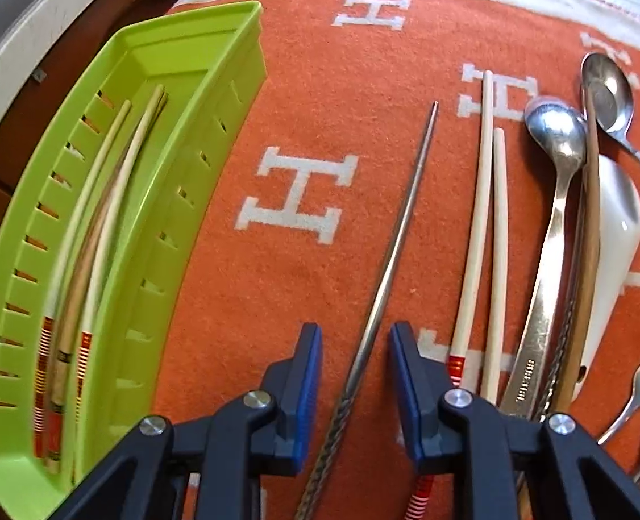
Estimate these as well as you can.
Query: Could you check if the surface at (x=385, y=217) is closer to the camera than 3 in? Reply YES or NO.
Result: NO
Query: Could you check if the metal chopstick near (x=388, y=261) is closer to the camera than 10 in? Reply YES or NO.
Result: YES
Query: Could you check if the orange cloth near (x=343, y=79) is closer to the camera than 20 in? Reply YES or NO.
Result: YES
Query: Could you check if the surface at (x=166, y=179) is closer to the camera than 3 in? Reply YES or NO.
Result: NO
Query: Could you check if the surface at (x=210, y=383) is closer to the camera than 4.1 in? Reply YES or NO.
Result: NO
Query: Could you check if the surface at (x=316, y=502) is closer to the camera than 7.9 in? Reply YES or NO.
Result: YES
